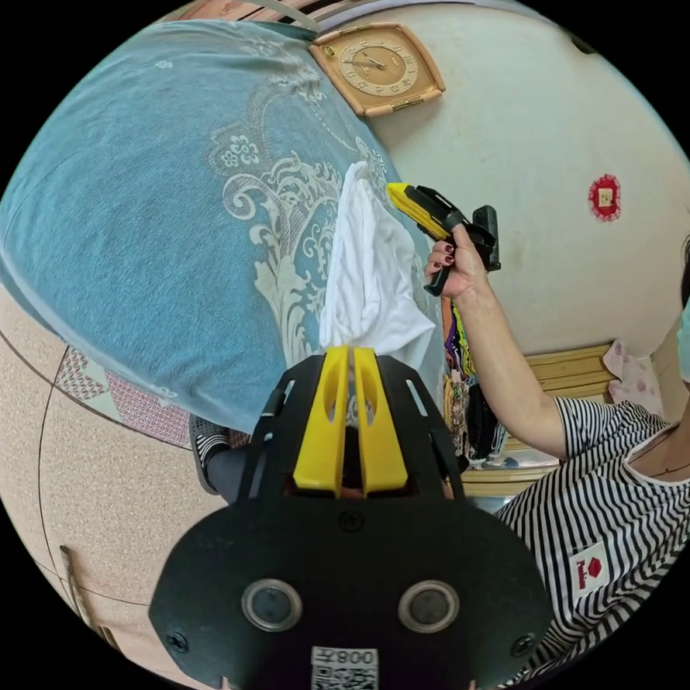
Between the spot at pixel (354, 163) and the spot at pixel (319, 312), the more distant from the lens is the spot at pixel (354, 163).
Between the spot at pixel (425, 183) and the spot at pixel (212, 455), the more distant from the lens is the spot at pixel (425, 183).
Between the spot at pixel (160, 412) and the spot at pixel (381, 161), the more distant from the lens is the spot at pixel (381, 161).
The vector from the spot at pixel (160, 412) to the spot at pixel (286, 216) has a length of 0.814 m.
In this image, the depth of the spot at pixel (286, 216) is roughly 0.264 m.
